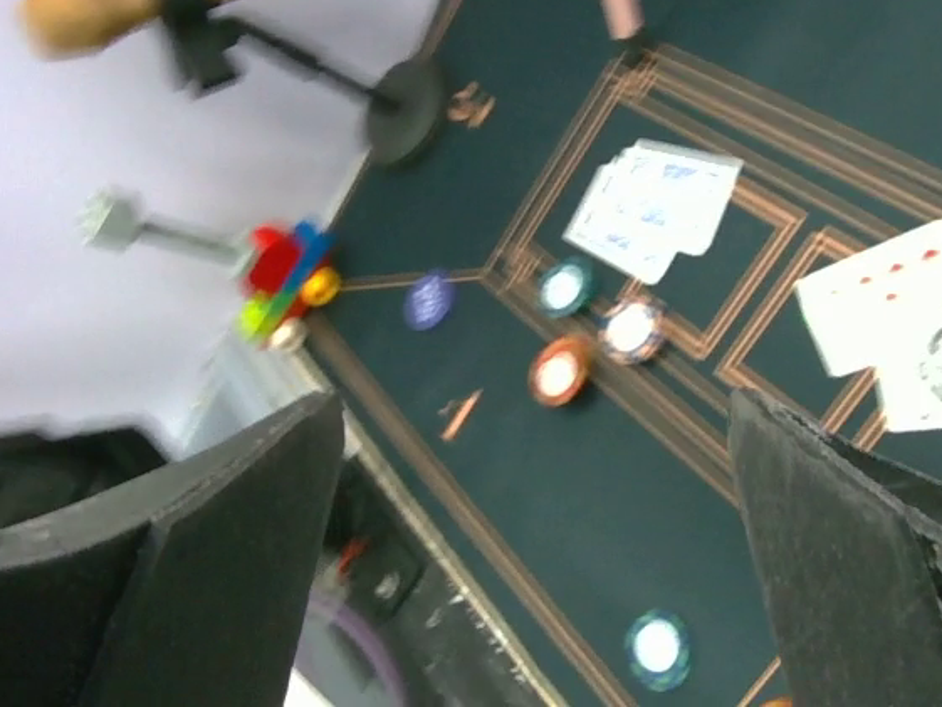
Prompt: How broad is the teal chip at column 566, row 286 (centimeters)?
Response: 4.2

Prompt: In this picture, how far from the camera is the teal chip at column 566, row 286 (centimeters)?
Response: 53.4

